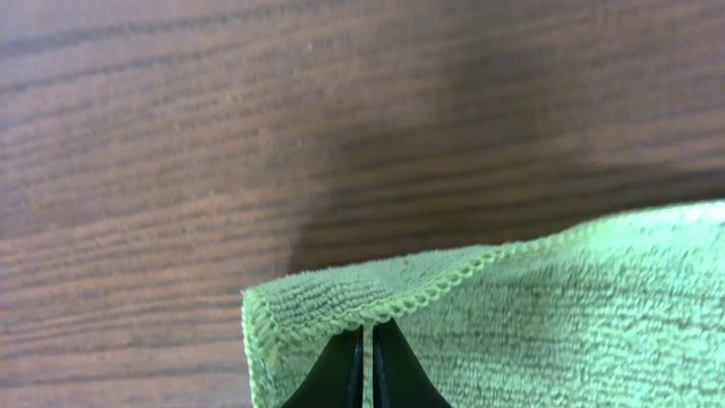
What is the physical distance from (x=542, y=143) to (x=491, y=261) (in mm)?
38

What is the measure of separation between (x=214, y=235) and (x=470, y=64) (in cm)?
9.9

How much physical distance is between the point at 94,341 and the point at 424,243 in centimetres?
12.2

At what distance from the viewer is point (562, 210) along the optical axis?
4.08 inches

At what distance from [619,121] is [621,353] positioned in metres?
0.06

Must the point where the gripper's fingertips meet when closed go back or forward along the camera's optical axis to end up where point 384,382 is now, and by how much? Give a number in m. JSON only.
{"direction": "back", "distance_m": 0.033}

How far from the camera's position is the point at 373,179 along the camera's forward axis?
11.4 centimetres

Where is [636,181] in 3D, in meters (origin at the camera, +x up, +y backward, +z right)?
(0.006, -0.101, 0.075)

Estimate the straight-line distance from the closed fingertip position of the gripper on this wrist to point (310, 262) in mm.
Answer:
31

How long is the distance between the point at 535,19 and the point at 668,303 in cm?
8.6

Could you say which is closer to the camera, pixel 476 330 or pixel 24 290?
pixel 476 330

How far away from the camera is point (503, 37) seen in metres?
0.11

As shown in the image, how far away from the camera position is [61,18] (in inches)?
5.60

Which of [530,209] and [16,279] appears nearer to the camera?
[530,209]

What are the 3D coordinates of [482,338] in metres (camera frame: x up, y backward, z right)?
(-0.037, -0.100, 0.032)

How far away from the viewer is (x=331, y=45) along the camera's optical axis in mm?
120

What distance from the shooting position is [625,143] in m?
0.10

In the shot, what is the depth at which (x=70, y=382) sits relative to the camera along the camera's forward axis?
0.429ft

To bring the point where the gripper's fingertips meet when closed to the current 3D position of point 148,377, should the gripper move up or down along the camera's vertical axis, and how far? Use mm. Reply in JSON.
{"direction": "down", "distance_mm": 26}

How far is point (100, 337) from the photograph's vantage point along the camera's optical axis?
130 millimetres

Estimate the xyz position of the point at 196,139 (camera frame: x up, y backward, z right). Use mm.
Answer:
(22, -127, -59)

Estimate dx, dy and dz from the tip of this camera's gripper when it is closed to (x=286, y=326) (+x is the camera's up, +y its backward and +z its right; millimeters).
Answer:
(1, -2, -20)

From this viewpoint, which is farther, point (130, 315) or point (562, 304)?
point (130, 315)

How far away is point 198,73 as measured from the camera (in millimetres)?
129

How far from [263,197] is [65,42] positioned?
10.5 cm
